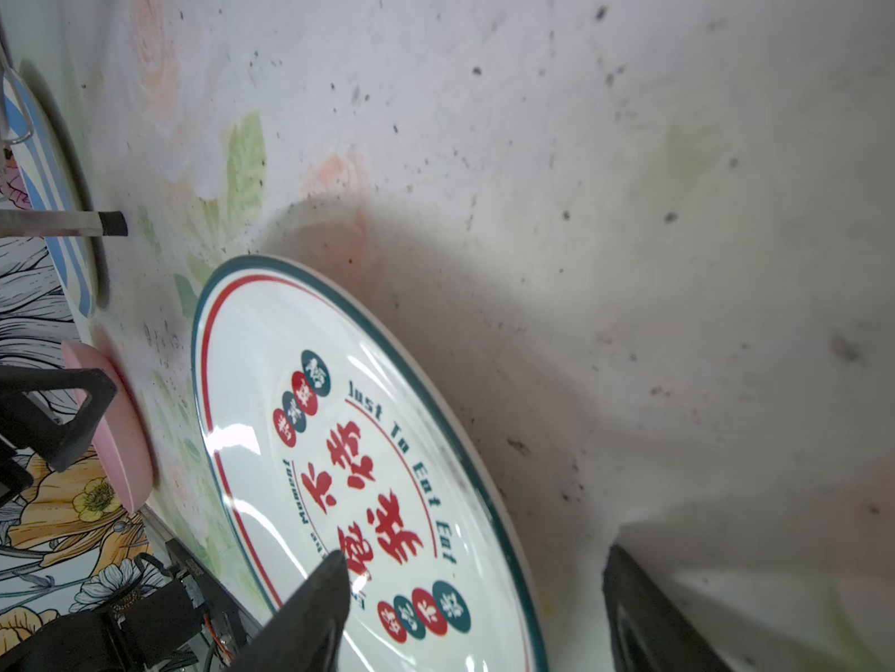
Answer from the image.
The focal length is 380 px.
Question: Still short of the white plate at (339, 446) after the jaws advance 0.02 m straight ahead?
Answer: yes

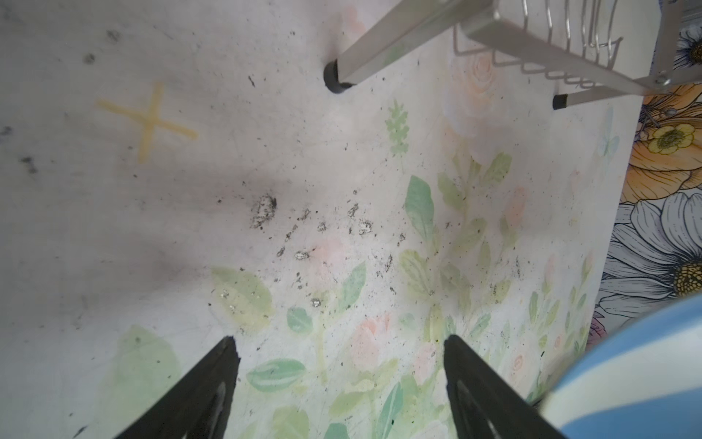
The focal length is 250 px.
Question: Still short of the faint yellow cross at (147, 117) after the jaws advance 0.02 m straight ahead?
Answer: yes

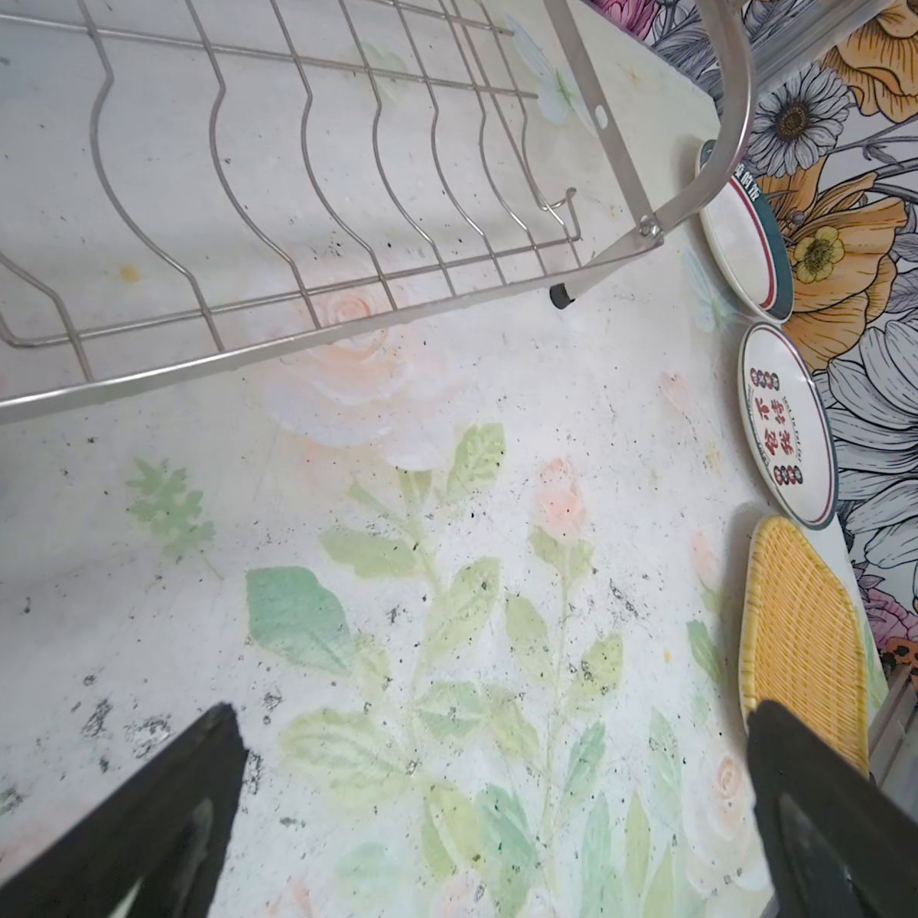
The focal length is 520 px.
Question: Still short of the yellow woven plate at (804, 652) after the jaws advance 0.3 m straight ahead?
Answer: no

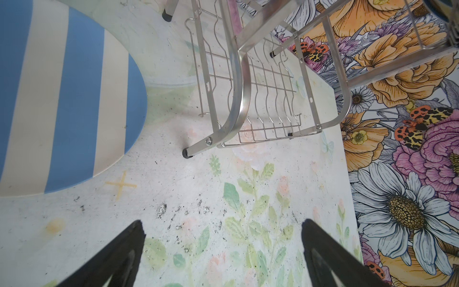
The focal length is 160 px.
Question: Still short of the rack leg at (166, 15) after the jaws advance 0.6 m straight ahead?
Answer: no

